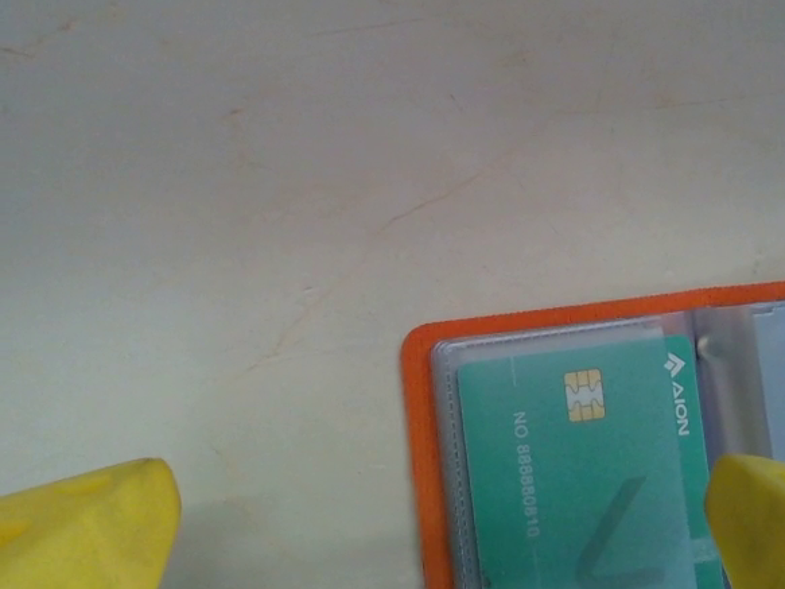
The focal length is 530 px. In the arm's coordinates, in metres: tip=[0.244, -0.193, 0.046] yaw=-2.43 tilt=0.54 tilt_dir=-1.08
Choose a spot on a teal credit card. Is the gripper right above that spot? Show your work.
Teal credit card: pixel (591, 465)
Going straight down, the gripper lands at: (423, 448)
Gap right in the picture ≈ 0.036 m
Gap up in the picture ≈ -0.002 m
Picture right, in the arm's axes = (cos(yaw), sin(yaw)) = (cos(-2.43), sin(-2.43)) = (-0.757, -0.653)
Picture up, in the arm's axes = (-sin(yaw), cos(yaw)) = (0.653, -0.757)
Move = gap right × picture right + gap up × picture up = 0.036 × (-0.757, -0.653) + (-0.002) × (0.653, -0.757) = (-0.029, -0.022) m
Goal = tip + move = (0.244, -0.193) + (-0.029, -0.022) = (0.215, -0.215) m
Length of the move = √((-0.029)² + (-0.022)²) = 0.036 m
Lined up (within 0.02 m)? 0.036 ≥ 0.02, so no
